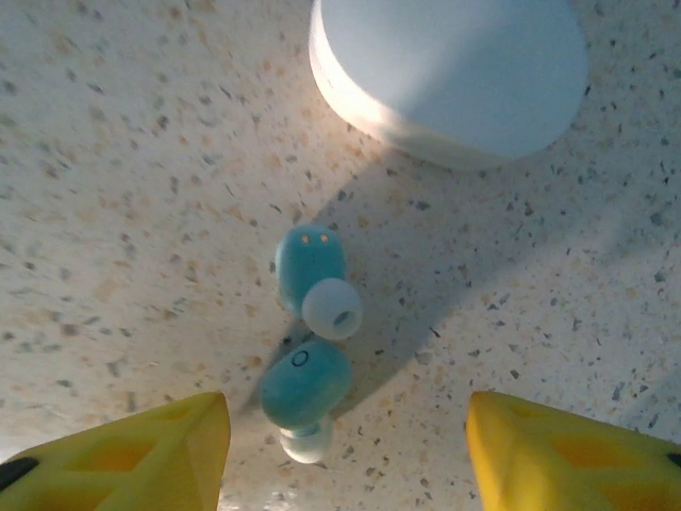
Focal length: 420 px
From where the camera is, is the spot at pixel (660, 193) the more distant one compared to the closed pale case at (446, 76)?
Yes
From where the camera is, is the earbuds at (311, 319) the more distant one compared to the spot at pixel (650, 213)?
No
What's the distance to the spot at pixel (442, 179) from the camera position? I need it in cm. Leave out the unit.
10.8
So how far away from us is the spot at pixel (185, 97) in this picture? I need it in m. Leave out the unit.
0.094
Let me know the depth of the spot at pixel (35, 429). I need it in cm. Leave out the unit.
8.9
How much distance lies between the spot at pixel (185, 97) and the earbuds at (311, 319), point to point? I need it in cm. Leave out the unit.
5.8
